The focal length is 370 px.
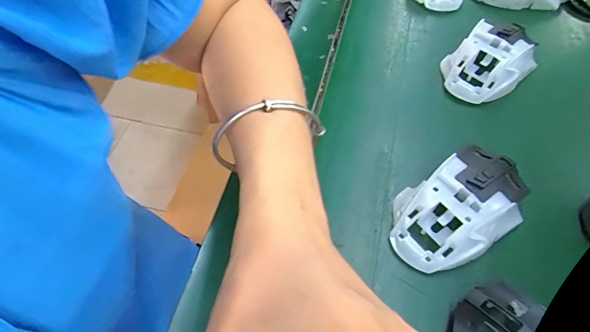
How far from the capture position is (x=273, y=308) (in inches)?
4.75

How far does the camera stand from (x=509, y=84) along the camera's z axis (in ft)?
1.101

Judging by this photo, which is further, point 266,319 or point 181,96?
point 181,96

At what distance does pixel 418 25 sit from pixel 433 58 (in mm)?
56

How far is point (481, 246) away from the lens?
0.246 m

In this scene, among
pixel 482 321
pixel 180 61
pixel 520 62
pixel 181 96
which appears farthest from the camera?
pixel 181 96

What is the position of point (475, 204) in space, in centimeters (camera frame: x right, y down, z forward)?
(12.2, 2.6, 24.8)

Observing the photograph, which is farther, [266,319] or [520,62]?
[520,62]

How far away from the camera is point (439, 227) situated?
25.6 cm

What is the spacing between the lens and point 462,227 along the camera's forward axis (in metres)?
0.246

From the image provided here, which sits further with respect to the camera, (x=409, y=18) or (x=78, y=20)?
(x=409, y=18)

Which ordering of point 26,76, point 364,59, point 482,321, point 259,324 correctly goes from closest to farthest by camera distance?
point 259,324, point 26,76, point 482,321, point 364,59

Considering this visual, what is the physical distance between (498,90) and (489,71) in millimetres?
19

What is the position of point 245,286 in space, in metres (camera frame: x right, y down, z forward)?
(-0.018, 0.043, 0.131)

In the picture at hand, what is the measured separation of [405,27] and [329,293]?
0.359 metres

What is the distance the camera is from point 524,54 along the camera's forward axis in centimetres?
33.1

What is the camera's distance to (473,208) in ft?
0.815

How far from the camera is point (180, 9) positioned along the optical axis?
7.98 inches

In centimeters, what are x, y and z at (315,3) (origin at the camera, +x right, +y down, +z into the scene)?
(2.4, -19.0, 43.0)

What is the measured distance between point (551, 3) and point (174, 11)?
0.413 m

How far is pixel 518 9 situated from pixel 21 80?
0.473m

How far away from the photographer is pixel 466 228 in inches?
9.64

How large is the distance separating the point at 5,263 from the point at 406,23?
0.403 meters
